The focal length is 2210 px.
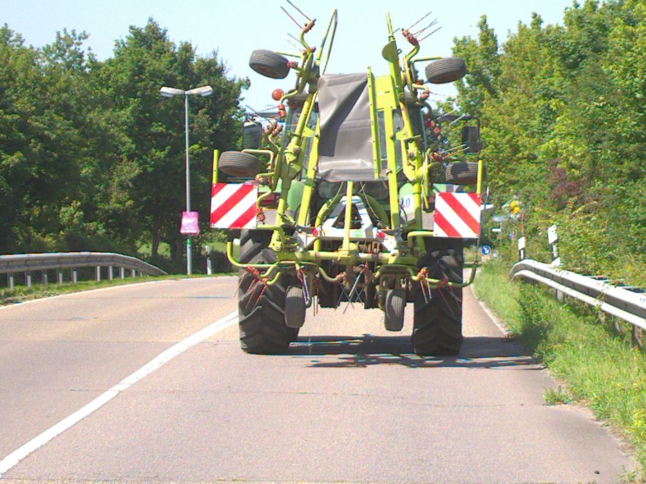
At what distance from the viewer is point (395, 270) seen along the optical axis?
2261 centimetres

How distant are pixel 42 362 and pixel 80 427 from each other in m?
6.38

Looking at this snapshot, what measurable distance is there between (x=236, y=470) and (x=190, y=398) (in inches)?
198

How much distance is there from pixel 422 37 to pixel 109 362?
4.44 metres

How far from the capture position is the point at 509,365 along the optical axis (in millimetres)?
21938

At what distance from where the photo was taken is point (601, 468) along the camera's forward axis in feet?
43.3

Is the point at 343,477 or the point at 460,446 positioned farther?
the point at 460,446

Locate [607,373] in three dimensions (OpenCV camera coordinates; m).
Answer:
(2.40, 1.10, 18.57)

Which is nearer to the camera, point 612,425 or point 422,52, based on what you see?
point 612,425

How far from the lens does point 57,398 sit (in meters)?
17.8

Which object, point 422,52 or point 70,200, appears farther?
point 70,200

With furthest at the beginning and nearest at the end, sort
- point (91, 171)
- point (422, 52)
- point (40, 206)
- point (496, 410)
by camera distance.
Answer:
1. point (91, 171)
2. point (40, 206)
3. point (422, 52)
4. point (496, 410)

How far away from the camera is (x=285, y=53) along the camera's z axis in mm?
20948

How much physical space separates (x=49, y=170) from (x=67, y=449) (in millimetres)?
55036

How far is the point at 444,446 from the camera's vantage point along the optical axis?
14.3 metres

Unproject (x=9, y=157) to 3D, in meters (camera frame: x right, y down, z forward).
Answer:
(-9.66, -2.60, 68.34)

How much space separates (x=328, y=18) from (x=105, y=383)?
4.27 metres

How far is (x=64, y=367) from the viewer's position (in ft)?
68.3

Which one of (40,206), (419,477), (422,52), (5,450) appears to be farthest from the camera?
(40,206)

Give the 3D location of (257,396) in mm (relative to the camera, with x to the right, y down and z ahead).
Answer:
(-531, 1259, 18099)

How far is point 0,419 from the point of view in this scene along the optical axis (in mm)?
15893

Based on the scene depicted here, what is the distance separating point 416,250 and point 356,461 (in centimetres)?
742

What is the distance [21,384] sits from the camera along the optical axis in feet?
62.5
